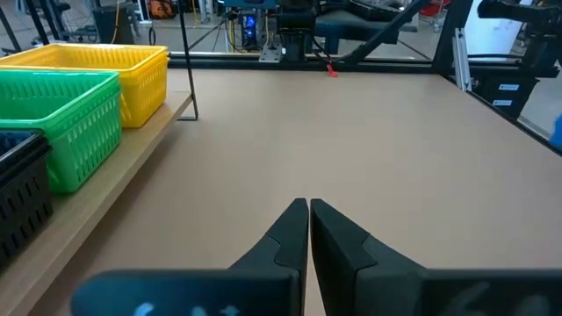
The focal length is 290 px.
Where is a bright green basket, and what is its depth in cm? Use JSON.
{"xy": [61, 114], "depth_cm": 22.7}
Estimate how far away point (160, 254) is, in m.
0.282
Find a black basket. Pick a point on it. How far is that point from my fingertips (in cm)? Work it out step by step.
Where the fingertips would meet: pixel (309, 210), depth ≈ 11.0 cm
Black basket: pixel (26, 205), depth ≈ 20.2 cm
Ahead = object depth - fingertip depth = 20.2 - 11.0 = 9.2 cm
Right of the fingertips ≈ -19.4 cm
Down from the fingertips ≈ 1.3 cm
Straight-line distance = √(ahead² + right² + down²) = √(9.2² + (-19.4)² + 1.3²) = 21.5 cm
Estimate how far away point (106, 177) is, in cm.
27.2
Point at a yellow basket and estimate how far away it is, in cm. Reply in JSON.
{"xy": [147, 79], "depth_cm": 36.2}
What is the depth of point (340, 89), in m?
0.632
